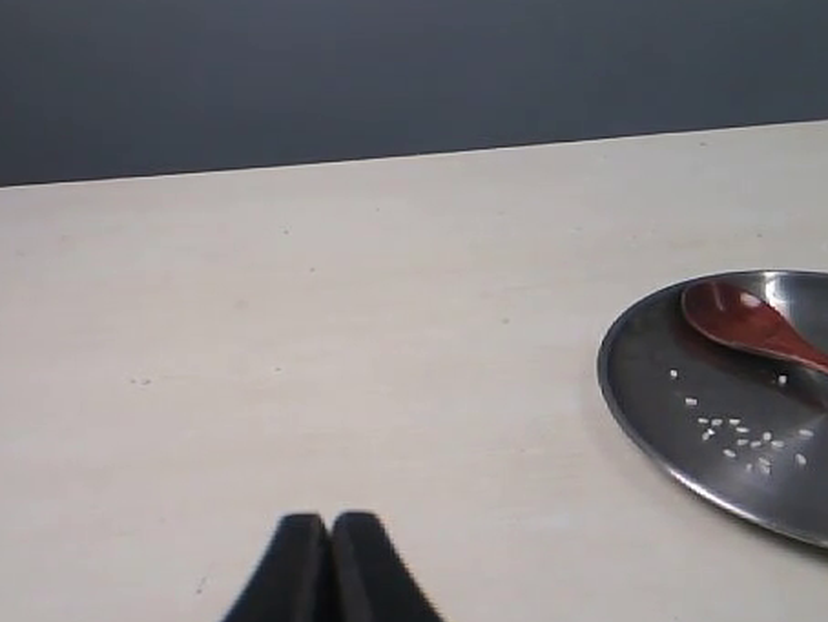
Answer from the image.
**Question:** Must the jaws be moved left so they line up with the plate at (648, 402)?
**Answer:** no

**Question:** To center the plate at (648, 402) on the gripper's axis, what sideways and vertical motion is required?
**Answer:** To center the plate at (648, 402) on the tool axis, the gripper moves 15.3 centimeters to the right and 10.3 centimeters down.

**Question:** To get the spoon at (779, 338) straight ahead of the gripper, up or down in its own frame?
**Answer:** For pointing at the spoon at (779, 338), the required vertical shift in the tool frame is down.

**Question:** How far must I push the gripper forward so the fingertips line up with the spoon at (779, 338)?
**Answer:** The along-axis distance from the fingertips to the spoon at (779, 338) works out to 32.1 centimeters.

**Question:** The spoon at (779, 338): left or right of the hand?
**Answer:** The side of the gripper that the spoon at (779, 338) is on is the right.

